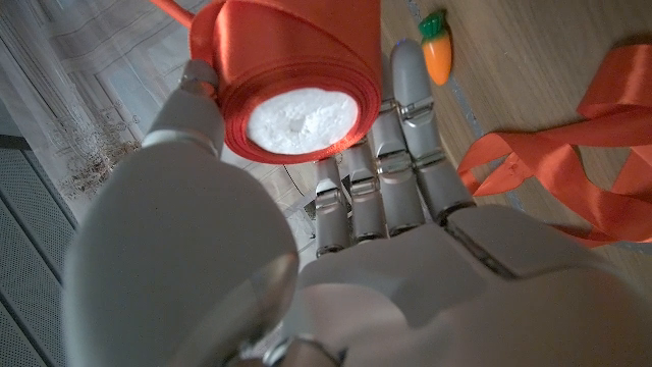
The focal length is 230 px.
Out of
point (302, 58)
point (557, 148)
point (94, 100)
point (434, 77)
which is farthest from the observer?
point (94, 100)

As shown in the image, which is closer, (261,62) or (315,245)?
(261,62)

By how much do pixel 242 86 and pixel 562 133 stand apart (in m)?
0.33

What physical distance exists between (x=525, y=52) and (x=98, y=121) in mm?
856

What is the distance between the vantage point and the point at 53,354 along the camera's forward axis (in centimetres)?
93.9

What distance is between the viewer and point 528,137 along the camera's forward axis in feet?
0.92

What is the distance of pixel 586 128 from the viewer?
221 millimetres

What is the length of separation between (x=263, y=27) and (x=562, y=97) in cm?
32.0

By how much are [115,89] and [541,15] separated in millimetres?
828

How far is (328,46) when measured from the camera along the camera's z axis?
8.3cm

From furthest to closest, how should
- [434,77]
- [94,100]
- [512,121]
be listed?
[94,100], [434,77], [512,121]

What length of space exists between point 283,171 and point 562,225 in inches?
20.73

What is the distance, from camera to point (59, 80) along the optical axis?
0.57 m

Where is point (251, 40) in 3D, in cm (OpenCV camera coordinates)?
(-2.6, -5.0, 8.3)

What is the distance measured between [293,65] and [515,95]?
0.33 m

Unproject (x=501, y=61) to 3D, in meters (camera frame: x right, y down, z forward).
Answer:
(0.221, -0.144, 0.277)

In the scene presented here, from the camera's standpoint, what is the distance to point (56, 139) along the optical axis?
0.57 metres

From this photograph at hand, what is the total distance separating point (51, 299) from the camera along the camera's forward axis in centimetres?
101.9

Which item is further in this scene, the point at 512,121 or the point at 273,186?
the point at 273,186

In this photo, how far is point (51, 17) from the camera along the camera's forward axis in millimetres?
571

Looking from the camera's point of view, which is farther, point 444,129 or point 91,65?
point 91,65

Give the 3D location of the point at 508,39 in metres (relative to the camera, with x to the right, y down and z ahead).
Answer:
(0.213, -0.157, 0.257)

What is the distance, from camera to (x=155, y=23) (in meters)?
0.58
